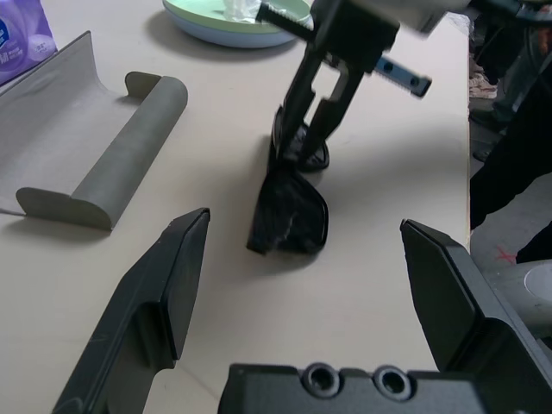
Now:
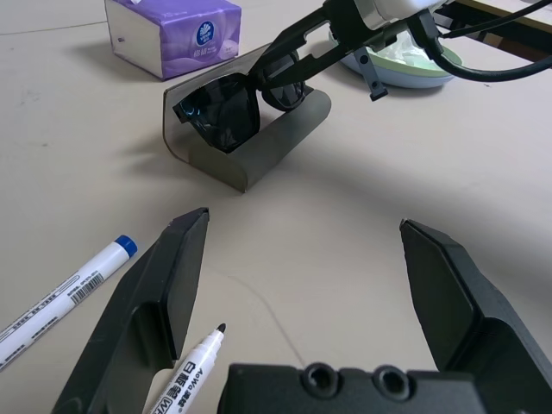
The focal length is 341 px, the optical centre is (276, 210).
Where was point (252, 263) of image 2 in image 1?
hidden
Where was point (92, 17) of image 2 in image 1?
out of view
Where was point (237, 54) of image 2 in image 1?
[56, 50]
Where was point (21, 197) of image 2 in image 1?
out of view
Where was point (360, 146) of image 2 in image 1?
[231, 129]
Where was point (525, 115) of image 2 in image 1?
hidden
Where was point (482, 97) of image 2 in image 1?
hidden
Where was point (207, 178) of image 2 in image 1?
[60, 225]
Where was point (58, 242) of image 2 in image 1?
out of view
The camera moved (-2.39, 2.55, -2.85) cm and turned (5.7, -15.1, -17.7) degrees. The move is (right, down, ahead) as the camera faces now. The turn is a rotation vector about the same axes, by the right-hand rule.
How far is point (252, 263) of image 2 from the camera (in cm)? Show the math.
Match in image 1: hidden, so can't triangulate
Estimated depth ≈ 23.2 cm
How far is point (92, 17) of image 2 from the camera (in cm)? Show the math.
Match in image 1: out of view, so can't triangulate
Estimated depth ≈ 46.0 cm
